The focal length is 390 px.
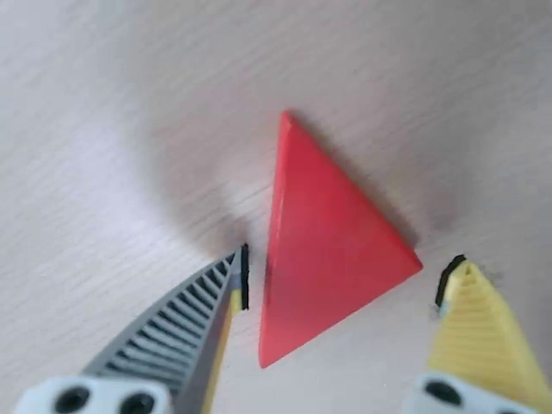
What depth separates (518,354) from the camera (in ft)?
0.281

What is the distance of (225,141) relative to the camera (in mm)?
95

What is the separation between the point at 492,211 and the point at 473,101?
40 millimetres

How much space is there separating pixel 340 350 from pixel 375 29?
0.116 meters

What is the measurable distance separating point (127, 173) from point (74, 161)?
0.012m

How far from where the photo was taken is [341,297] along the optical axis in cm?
12.5

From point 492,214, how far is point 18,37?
13.2cm

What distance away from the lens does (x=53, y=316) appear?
119 mm

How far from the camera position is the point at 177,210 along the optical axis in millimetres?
104

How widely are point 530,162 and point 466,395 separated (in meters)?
0.073

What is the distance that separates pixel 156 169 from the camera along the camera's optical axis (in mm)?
96

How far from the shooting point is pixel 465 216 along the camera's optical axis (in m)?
0.121

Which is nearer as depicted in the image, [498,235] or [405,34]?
[405,34]

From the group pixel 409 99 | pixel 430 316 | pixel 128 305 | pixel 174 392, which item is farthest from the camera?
pixel 430 316

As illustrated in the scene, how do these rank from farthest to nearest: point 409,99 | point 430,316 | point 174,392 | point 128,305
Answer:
point 430,316, point 128,305, point 409,99, point 174,392

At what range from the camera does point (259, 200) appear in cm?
10.6

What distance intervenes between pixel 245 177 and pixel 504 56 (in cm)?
6.8

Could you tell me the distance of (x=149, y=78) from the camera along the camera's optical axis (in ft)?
0.275

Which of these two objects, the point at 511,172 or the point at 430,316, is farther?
the point at 430,316

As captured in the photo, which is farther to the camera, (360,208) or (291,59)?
(360,208)

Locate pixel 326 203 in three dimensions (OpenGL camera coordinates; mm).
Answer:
(16, -1, -108)

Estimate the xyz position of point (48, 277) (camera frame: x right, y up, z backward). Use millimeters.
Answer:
(-61, -21, -111)

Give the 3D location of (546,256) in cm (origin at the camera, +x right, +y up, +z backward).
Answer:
(9.8, -1.9, -13.7)
